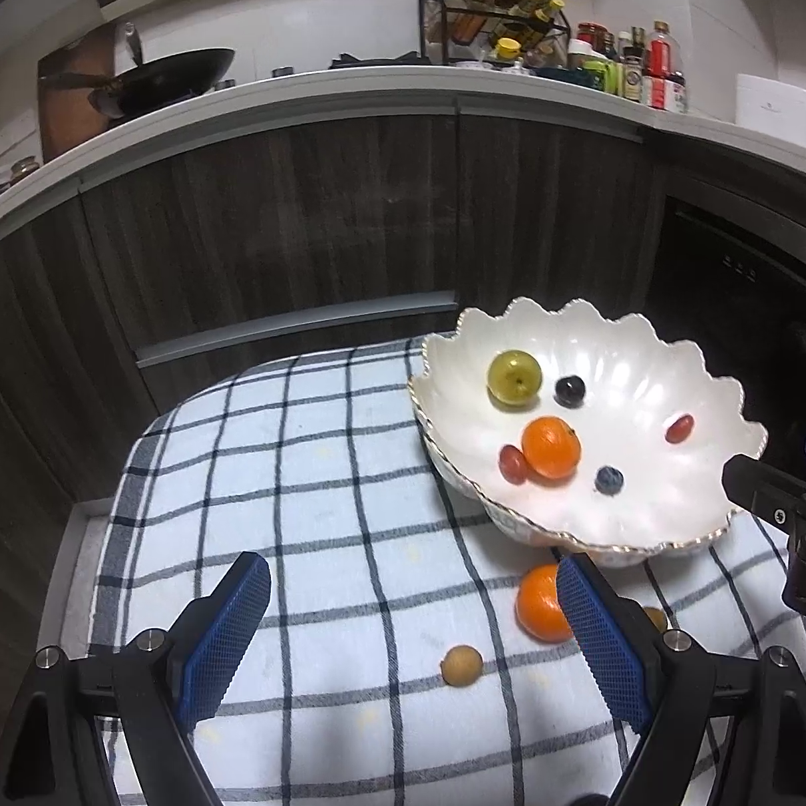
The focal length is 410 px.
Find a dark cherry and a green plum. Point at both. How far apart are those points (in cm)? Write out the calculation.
Dark cherry: at (568, 389), depth ~ 34.2 cm
Green plum: at (516, 377), depth ~ 32.9 cm
Difference in the image plane ~ 5.2 cm
Depth difference = 34.2 - 32.9 = 1.3 cm
Distance = sqrt(difference in the image plane**2 + depth difference**2) = sqrt(5.2**2 + 1.3**2) = 5.4 cm
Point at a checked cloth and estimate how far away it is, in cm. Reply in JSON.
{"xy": [338, 746], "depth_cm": 17.3}
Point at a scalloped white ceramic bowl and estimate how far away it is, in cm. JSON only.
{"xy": [671, 506], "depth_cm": 26.4}
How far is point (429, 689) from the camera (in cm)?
19.8
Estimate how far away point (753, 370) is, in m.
0.478
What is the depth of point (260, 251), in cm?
54.7
